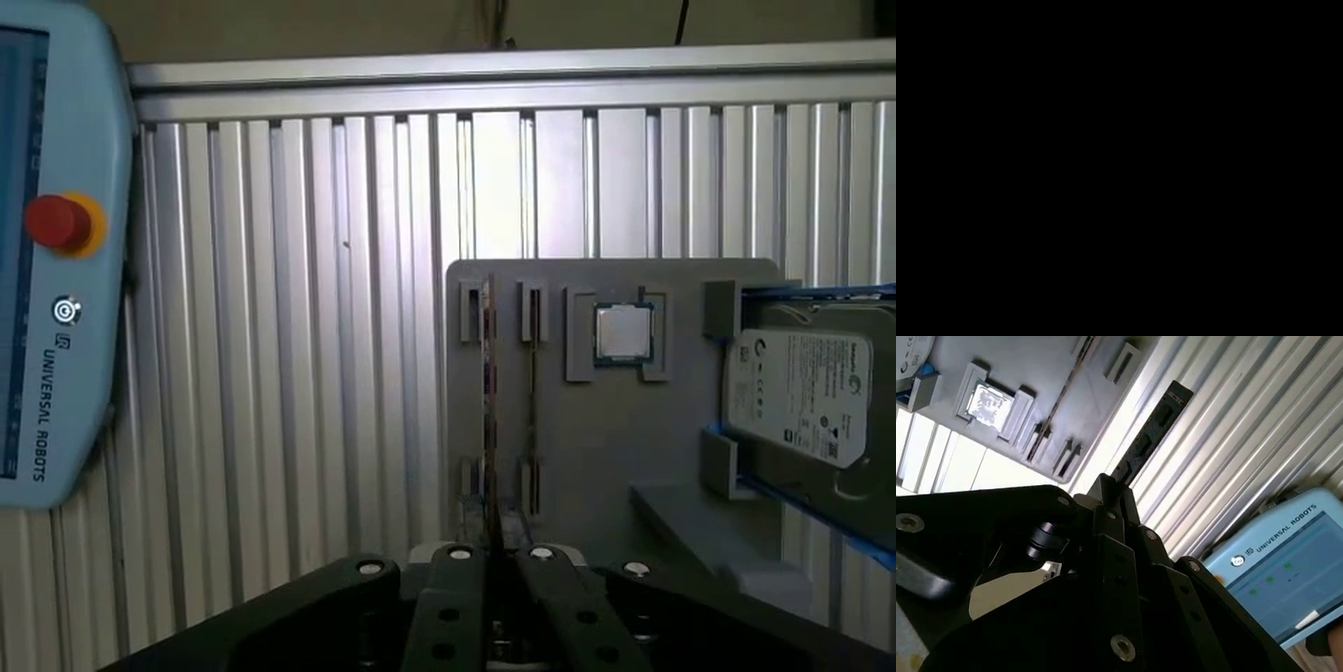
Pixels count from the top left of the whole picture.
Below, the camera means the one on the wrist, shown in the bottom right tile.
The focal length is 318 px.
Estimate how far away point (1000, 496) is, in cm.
9.5
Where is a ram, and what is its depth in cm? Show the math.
Position in the image: (1153, 428)
Edge pixels: (1119, 482), (1184, 386)
Size in pixels = √((1184 - 1119)² + (482 - 386)²) = 116 px
Actual size ≈ 5.0 cm
Depth = focal length × actual size / size in pixels = 318 × 5.0 / 116 = 13.7 cm
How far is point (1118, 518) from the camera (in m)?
0.12
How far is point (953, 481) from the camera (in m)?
0.36
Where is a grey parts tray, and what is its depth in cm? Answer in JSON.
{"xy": [1033, 349], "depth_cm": 28.8}
